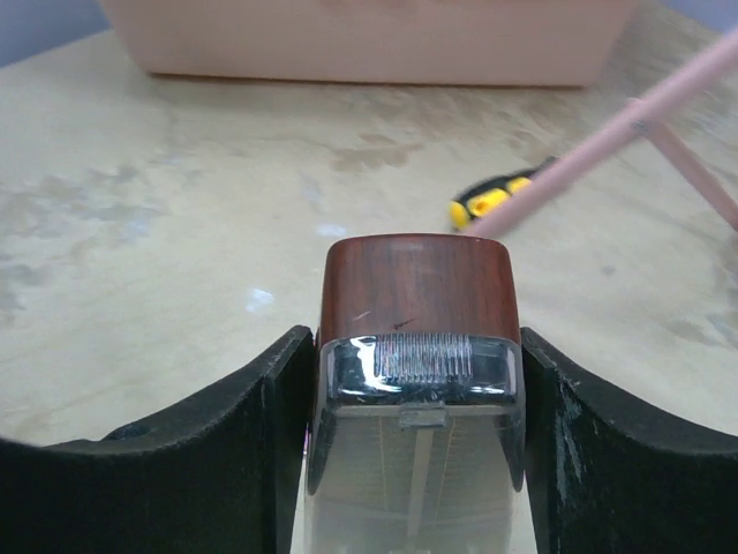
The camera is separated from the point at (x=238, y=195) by 37.5 cm.
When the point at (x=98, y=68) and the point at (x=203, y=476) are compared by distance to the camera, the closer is the point at (x=203, y=476).
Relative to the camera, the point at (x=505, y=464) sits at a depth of 10.5 cm.
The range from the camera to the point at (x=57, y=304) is 33.1 cm.
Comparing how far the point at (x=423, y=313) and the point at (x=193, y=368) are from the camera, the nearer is the point at (x=423, y=313).
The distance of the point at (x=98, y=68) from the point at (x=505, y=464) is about 49.3 cm.
